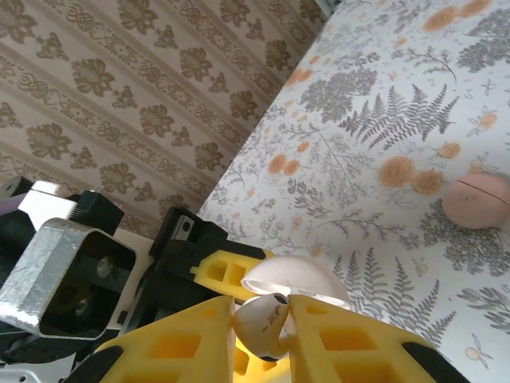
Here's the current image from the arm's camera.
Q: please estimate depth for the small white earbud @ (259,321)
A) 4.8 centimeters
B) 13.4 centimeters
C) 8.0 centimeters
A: C)
